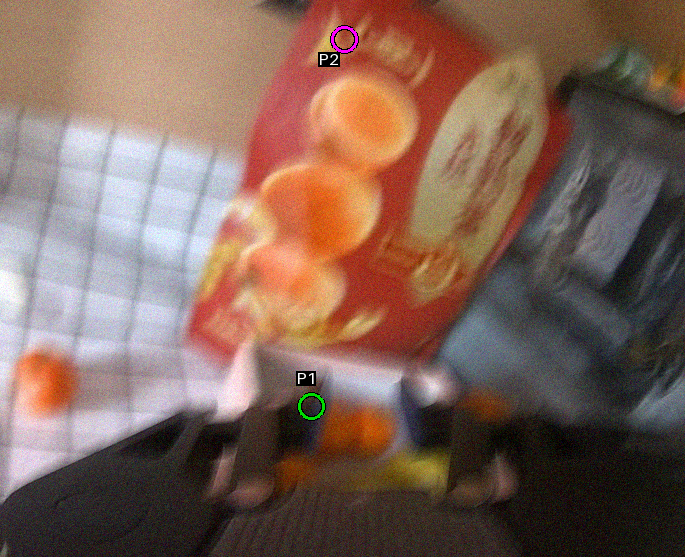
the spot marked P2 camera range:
22.9 cm
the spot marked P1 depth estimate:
10.6 cm
